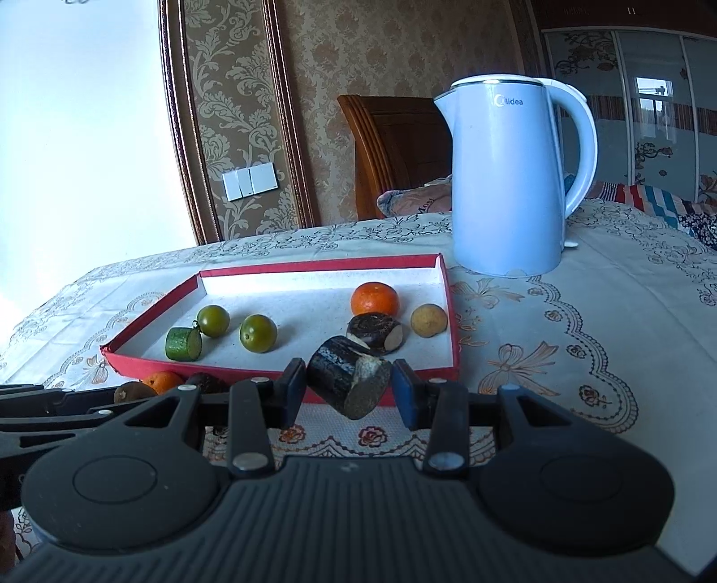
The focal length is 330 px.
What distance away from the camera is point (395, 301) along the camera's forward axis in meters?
0.296

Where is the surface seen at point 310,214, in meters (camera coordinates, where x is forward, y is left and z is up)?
(1.171, 0.134, 0.245)

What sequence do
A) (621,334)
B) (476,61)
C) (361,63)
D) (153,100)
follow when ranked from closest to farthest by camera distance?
(621,334) < (153,100) < (361,63) < (476,61)

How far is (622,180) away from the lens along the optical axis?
2.350 m

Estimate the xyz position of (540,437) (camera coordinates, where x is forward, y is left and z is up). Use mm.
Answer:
(57, -41, -33)

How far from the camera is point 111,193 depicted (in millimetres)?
793

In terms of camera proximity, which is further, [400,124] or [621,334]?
[400,124]

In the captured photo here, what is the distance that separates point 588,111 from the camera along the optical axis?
0.288 meters

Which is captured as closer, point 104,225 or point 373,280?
point 373,280

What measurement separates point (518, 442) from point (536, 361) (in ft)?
0.645

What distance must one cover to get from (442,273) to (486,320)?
0.075m

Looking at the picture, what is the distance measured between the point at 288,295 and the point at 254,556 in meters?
0.362

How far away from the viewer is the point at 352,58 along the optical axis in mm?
1157

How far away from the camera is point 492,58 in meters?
1.741

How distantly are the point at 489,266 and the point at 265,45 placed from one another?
3.417ft

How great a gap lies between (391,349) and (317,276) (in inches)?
6.23

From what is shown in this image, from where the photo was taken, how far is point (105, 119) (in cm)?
70.7

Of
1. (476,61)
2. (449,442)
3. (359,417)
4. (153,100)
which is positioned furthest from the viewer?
(476,61)

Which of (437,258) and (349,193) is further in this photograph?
(349,193)

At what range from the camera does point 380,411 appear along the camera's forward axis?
0.697 ft

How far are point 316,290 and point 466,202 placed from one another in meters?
0.205

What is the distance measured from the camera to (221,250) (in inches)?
25.28

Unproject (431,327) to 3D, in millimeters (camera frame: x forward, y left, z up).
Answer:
(266, -68, -36)
